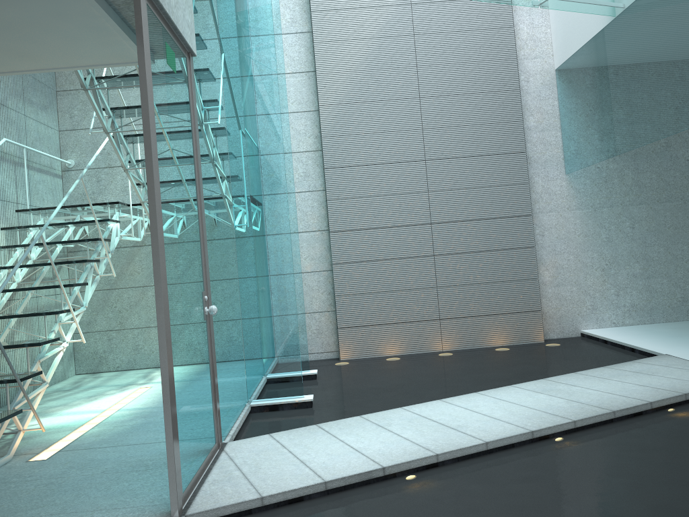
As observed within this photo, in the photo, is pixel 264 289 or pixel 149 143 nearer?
pixel 149 143

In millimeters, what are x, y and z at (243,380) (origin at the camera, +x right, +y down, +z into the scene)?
(-665, 939, 3940)

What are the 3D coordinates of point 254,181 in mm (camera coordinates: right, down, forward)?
(-619, -385, 4076)

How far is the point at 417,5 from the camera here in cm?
588

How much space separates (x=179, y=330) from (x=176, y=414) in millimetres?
342

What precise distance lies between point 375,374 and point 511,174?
2.41m

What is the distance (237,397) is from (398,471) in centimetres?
140

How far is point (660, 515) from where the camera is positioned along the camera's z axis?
2.04 meters

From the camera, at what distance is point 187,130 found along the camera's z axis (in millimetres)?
2929

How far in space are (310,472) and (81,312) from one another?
2367mm

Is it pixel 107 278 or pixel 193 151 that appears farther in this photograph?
pixel 107 278

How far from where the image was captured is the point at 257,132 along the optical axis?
13.4ft

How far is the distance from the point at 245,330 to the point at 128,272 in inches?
94.1

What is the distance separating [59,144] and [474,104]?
163 inches

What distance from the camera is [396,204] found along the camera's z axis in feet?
19.1

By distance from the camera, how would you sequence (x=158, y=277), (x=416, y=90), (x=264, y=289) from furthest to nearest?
(x=416, y=90)
(x=264, y=289)
(x=158, y=277)

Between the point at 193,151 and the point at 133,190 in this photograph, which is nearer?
the point at 193,151

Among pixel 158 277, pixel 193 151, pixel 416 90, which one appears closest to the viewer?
pixel 158 277

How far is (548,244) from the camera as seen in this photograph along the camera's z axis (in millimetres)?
6005

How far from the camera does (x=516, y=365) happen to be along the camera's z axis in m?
4.78

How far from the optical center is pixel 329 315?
593 centimetres

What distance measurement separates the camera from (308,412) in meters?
3.86

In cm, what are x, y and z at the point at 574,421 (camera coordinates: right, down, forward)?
(116, 92, 299)
